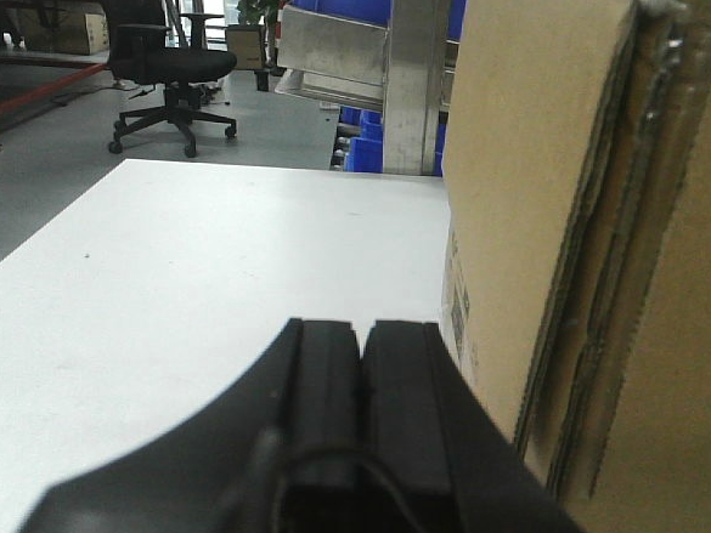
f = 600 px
(1) I need the depth offset of the steel shelf at (340,60) relative to the surface at (447,332), please.
[A] 12.3 cm
[B] 34.9 cm
[C] 7.3 cm
[D] 20.7 cm
Solution: B
(2) the surface at (212,211) further than 30 cm from cam
[A] Yes
[B] No
Solution: A
(3) Can you measure the surface at (141,276) to the surface at (447,332)?
[A] 43.5 cm
[B] 70.1 cm
[C] 26.9 cm
[D] 113.0 cm
Solution: C
(4) Measure the straight-line distance from the surface at (348,94) to the steel shelf at (340,60).
[A] 17.7 cm
[B] 5.0 cm
[C] 9.4 cm
[D] 2.7 cm
Solution: B
(5) Length of the straight line joining the surface at (212,211) and the surface at (102,282)?
[A] 30.9 cm
[B] 61.3 cm
[C] 15.6 cm
[D] 7.9 cm
Solution: C
